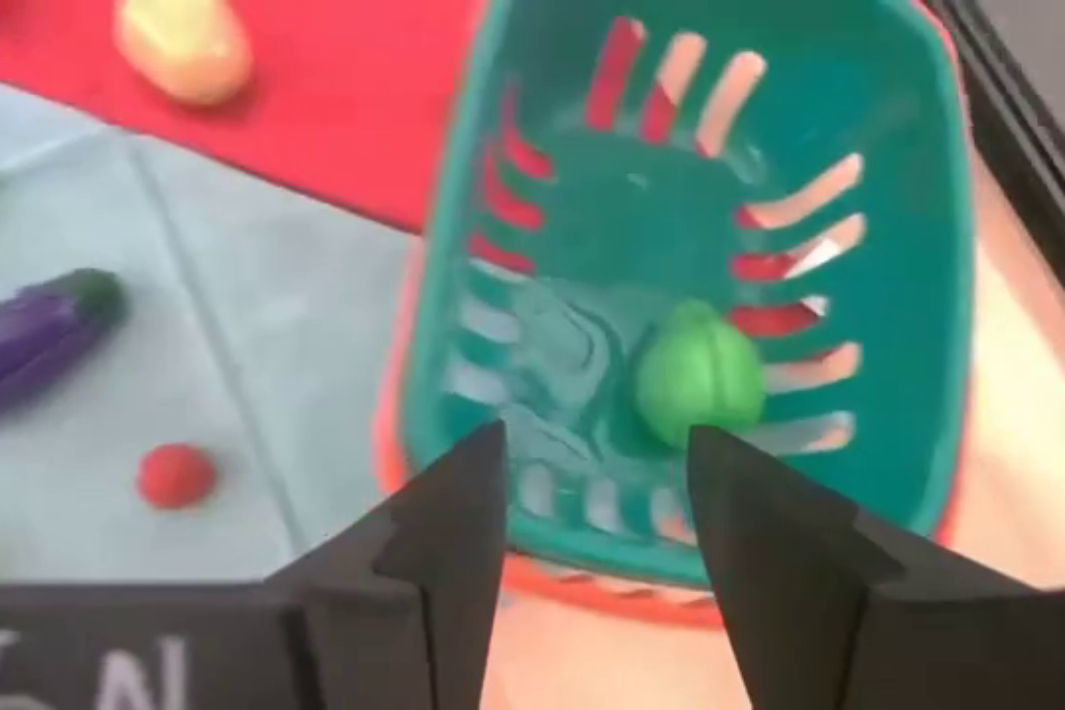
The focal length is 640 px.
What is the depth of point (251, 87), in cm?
27.2
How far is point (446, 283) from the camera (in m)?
0.171
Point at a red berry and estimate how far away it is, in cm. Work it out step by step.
Position in the image: (178, 470)
Opposite edges: (177, 444), (177, 507)
Size in the image = 507 − 444 = 63 px
Physical size ≈ 2.2 cm
Distance = focal length × physical size / size in the image = 640 × 2.2 / 63 = 22.3 cm
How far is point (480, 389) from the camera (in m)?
0.260
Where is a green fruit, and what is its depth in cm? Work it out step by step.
Position in the image: (699, 373)
Opposite edges: (659, 436), (740, 334)
Size in the image = √((740 − 659)² + (436 − 334)²) = 130 px
Physical size ≈ 4.9 cm
Distance = focal length × physical size / size in the image = 640 × 4.9 / 130 = 24.1 cm
